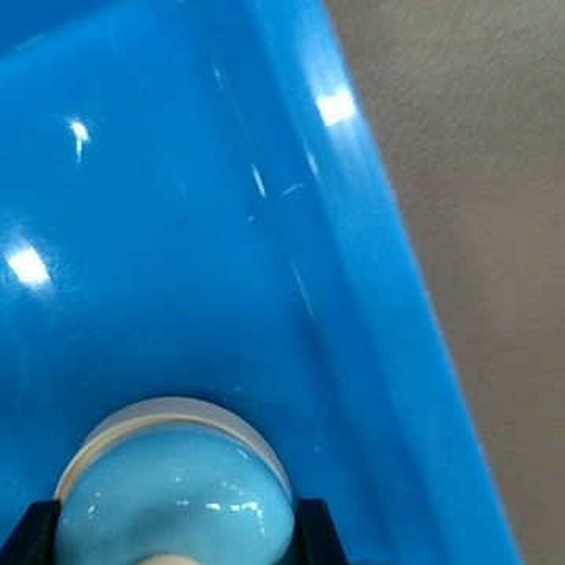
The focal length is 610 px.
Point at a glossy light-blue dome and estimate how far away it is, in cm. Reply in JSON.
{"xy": [170, 529], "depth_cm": 12.7}
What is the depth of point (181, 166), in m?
0.158
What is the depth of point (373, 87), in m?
0.154
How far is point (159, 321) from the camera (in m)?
0.165
